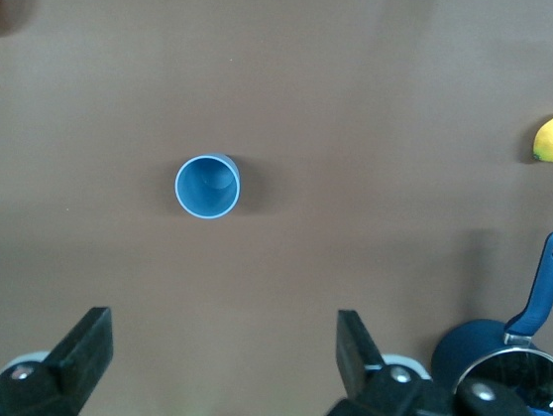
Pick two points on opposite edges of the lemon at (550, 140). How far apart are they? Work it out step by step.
Physical size ≈ 5.5 cm
Opposite edges: (550, 120), (550, 161)
Size in pixels = 161 − 120 = 41 px
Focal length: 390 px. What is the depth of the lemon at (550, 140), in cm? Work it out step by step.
Distance from the camera = focal length × physical size ÷ size in pixels = 390 × 5.5 ÷ 41 = 52.3 cm
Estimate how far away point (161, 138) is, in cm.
56.4
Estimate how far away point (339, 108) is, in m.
0.547
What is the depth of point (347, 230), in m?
0.581
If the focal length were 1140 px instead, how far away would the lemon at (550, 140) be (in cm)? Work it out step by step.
Distance from the camera = focal length × physical size ÷ size in pixels = 1140 × 5.5 ÷ 41 = 152.9 cm
